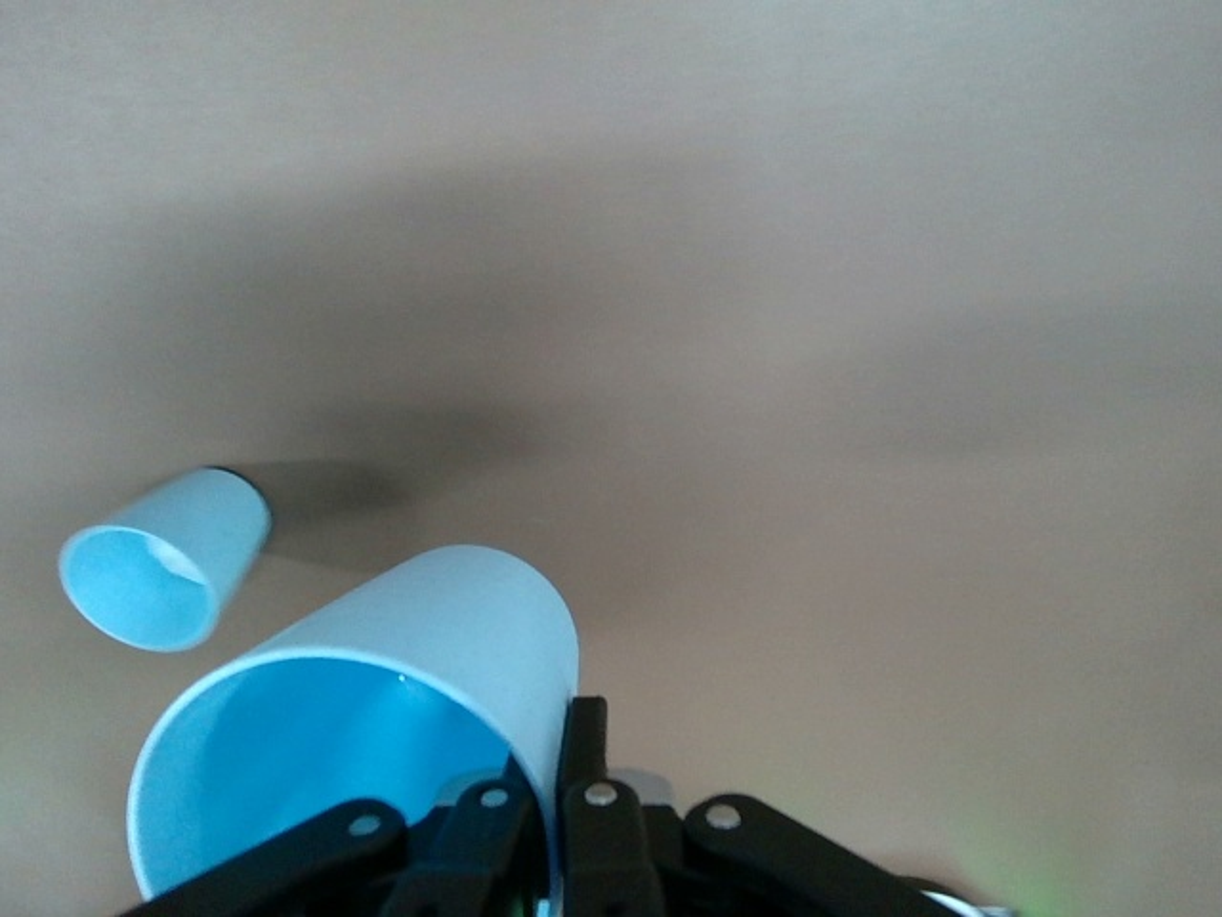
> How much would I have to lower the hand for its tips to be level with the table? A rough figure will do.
around 25 centimetres
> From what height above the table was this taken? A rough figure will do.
around 36 centimetres
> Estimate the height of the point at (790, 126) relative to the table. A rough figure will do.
around 0 centimetres
